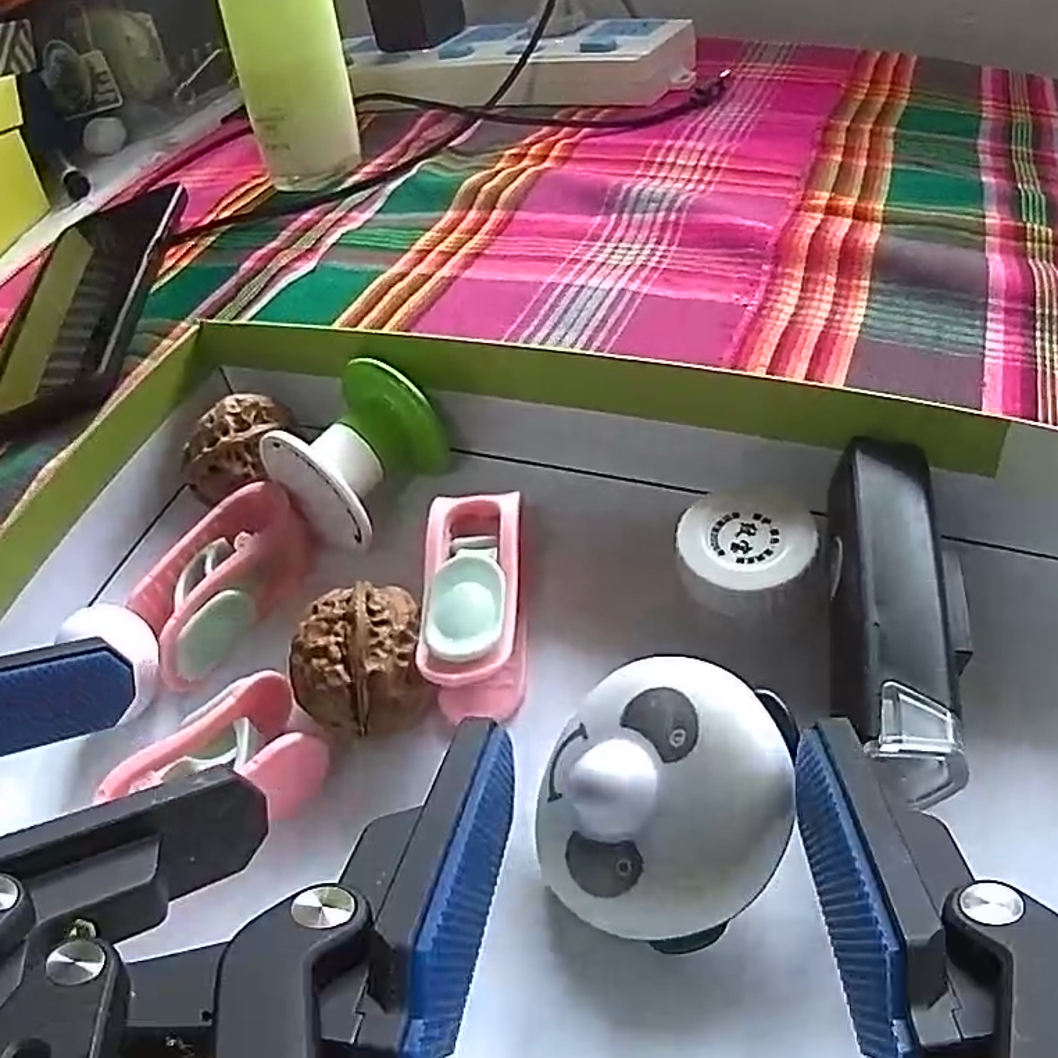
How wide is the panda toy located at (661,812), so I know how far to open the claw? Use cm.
3.4 centimeters

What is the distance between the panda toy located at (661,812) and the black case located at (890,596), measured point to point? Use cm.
5.4 centimeters

